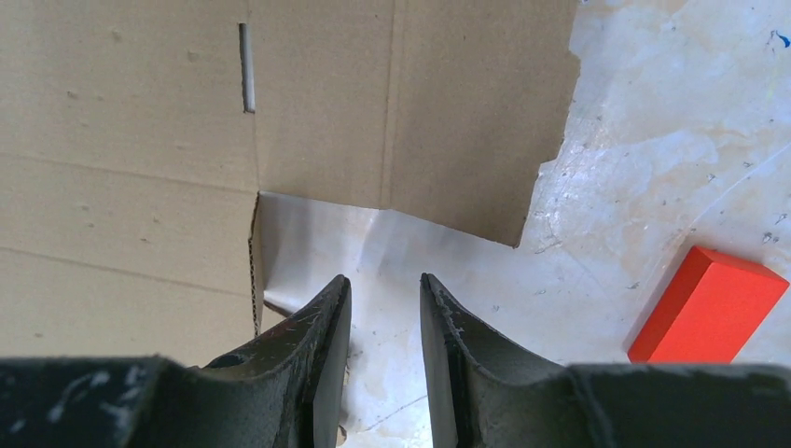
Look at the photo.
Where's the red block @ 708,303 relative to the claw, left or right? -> right
